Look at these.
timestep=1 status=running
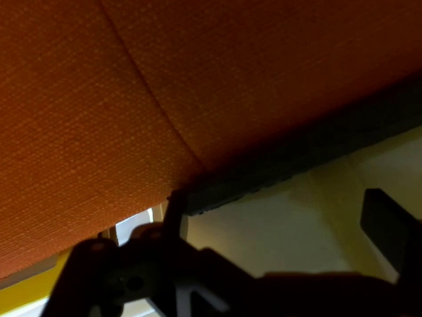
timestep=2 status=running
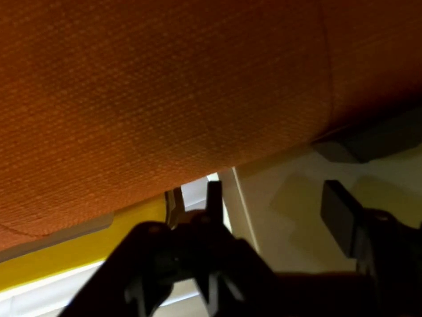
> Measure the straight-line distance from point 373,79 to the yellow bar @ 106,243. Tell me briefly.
Roughly 185 millimetres in a straight line.
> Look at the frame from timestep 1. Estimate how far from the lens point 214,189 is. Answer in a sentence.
I'd estimate 181 millimetres.
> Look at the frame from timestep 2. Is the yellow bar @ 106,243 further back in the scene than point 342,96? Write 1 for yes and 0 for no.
1
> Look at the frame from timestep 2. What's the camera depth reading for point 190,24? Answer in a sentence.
I'd estimate 132 millimetres.
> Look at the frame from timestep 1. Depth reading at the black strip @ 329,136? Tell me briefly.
Looks like 171 millimetres.
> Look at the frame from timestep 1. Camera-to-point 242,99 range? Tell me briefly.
162 millimetres, roughly.
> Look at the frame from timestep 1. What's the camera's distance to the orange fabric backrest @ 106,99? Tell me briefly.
162 millimetres.
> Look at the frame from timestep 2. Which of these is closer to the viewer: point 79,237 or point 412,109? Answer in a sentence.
That would be point 412,109.
